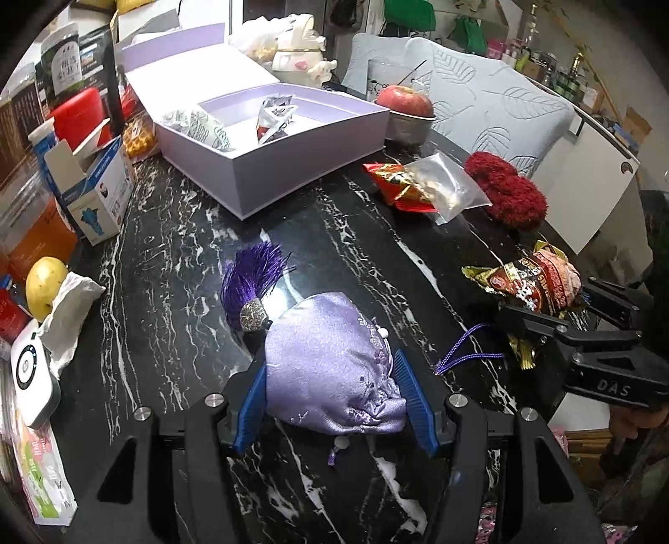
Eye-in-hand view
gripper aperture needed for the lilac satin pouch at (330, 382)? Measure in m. 0.05 metres
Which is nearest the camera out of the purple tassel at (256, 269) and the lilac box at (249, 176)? the purple tassel
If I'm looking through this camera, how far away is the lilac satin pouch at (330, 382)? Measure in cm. 9 centimetres
